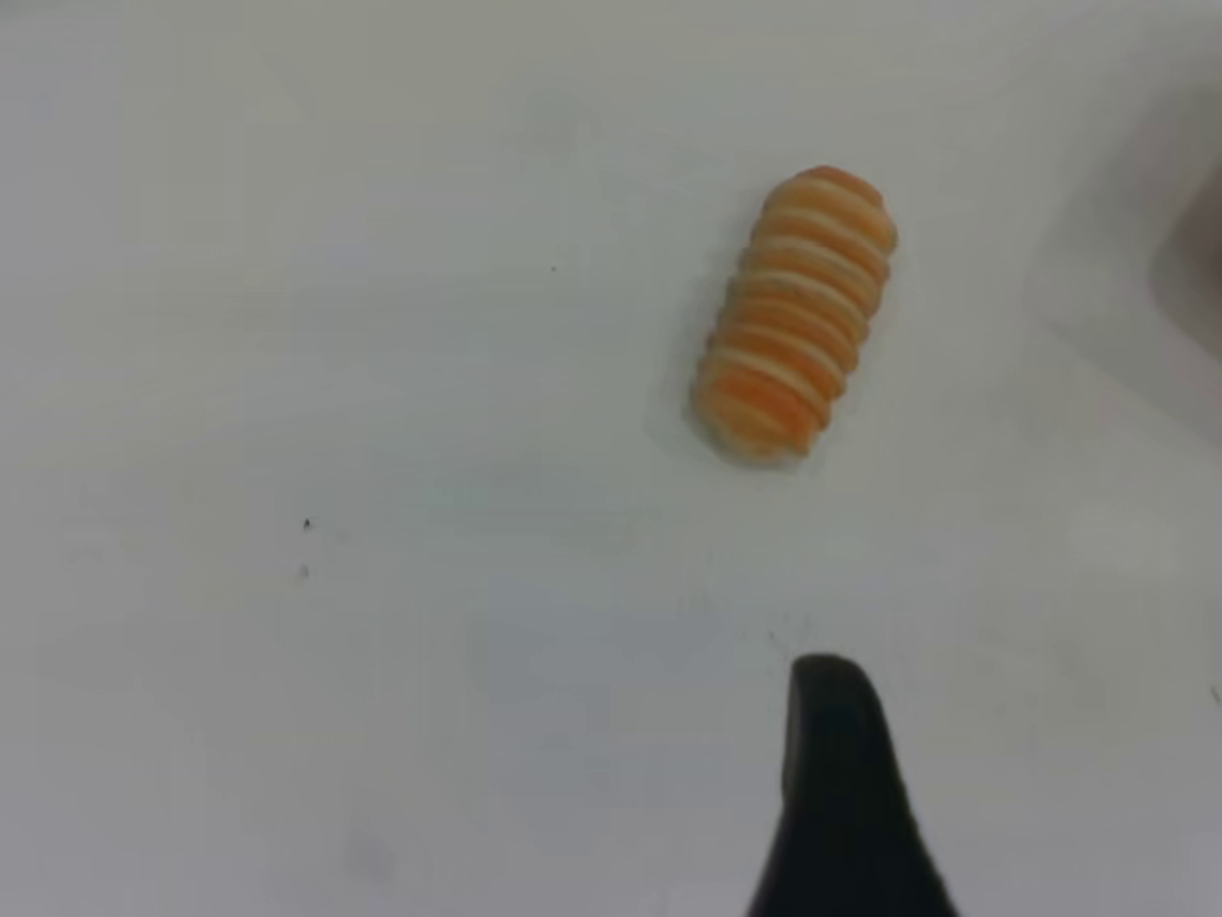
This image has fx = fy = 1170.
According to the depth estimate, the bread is 19 inches from the camera.
